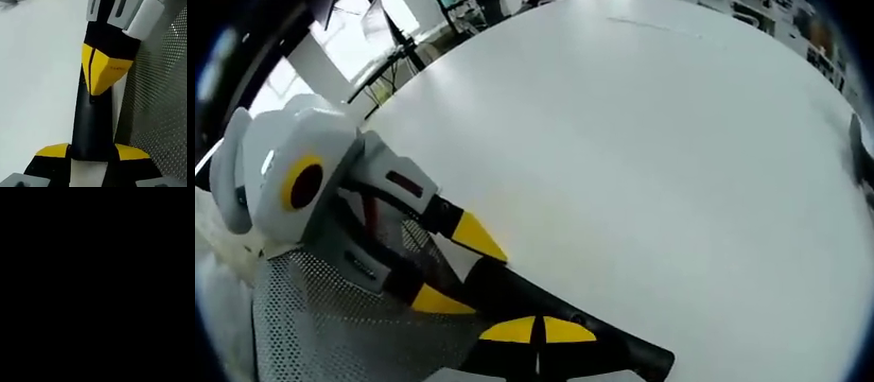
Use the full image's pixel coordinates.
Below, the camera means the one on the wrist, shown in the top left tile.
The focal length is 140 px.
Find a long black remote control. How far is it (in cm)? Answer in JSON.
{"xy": [90, 126], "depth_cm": 12.6}
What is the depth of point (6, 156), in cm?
11.0
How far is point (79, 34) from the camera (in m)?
0.256
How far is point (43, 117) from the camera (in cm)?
14.5
